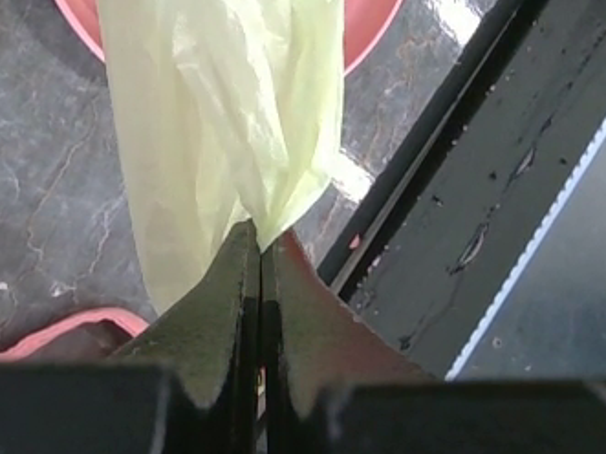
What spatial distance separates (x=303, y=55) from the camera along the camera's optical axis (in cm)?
13.6

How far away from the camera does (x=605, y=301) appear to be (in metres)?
0.606

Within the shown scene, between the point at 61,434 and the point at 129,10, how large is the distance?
12.5 cm

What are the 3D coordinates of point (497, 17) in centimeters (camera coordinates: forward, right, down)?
(45.3, 12.4, -13.4)

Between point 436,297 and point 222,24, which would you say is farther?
point 436,297

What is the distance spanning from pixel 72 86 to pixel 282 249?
0.214 meters

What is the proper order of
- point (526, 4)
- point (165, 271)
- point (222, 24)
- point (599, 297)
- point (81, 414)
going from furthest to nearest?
point (599, 297) → point (526, 4) → point (165, 271) → point (222, 24) → point (81, 414)

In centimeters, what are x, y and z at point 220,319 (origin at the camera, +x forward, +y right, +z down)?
(9.3, -1.1, 1.2)

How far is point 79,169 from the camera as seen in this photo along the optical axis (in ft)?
1.040

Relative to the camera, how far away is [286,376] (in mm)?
75

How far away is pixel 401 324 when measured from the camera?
0.470 m

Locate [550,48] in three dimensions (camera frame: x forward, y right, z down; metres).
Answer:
(0.476, 0.165, -0.119)

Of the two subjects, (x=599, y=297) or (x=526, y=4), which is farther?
(x=599, y=297)

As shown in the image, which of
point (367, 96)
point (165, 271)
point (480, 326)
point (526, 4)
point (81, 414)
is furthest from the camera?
point (480, 326)

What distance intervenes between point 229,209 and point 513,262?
0.406 meters

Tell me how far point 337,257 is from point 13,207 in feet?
0.629

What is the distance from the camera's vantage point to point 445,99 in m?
0.449

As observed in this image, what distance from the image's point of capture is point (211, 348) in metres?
0.084

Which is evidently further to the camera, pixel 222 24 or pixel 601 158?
pixel 601 158

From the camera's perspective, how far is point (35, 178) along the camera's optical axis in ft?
1.005

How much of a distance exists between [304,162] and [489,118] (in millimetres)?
353

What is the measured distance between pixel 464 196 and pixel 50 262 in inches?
10.42

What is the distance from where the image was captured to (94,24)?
0.921 feet
